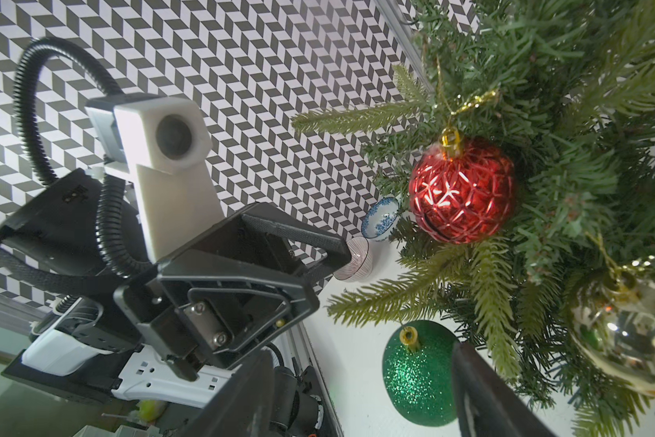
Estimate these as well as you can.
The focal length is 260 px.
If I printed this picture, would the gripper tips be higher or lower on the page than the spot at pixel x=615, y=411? higher
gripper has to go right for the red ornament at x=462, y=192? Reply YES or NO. YES
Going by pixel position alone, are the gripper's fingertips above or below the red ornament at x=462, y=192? below
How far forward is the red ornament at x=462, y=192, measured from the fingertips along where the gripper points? 5.6 centimeters
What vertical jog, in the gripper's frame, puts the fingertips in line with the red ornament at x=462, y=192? up: 3.6 centimeters
